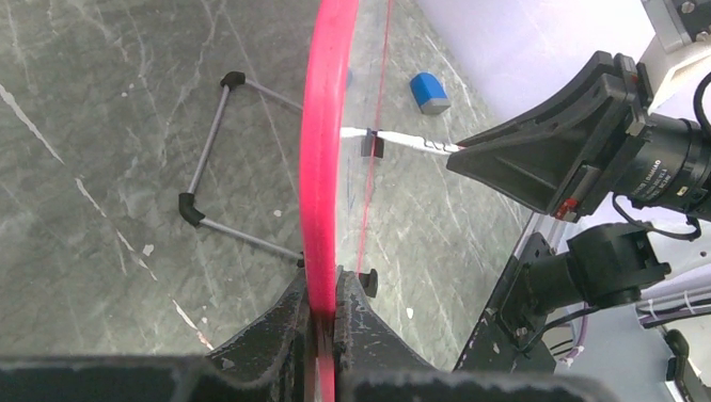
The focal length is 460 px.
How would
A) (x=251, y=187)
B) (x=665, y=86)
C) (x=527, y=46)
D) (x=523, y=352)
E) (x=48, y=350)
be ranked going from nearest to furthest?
(x=48, y=350), (x=665, y=86), (x=251, y=187), (x=523, y=352), (x=527, y=46)

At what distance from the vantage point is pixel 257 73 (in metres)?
0.441

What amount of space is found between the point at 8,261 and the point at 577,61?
74.1 cm

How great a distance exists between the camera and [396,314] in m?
0.427

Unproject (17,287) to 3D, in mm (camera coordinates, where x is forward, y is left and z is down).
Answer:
(248, 187, 48)

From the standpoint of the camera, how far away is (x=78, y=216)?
284 millimetres

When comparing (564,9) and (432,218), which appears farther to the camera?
(564,9)

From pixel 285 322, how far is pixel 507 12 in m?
0.750

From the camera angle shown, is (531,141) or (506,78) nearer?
(531,141)

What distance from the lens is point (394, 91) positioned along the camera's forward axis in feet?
1.911

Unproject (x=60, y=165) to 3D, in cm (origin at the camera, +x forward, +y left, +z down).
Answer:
(29.0, 18.8, -2.2)

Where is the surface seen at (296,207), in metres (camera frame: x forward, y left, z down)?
(0.402, 0.052, 0.006)

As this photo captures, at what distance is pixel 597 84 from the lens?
0.937 feet

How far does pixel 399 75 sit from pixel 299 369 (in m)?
0.574

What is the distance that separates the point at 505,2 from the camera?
0.723 metres

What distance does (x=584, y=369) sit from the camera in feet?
1.995

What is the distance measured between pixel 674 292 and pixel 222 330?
0.784 m

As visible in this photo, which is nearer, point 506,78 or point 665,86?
point 665,86

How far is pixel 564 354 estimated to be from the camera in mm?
578

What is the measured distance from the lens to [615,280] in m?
0.476

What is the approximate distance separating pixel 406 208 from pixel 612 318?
0.468 metres

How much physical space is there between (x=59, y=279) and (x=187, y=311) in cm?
7.8

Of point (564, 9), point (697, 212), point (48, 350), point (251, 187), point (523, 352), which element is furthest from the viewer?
point (564, 9)
